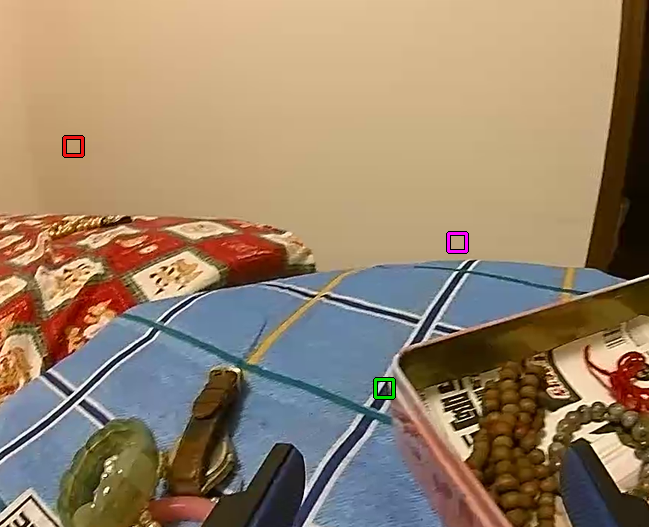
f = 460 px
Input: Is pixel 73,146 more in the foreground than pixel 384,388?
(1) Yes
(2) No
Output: 2
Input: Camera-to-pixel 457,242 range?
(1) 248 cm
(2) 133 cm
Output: 2
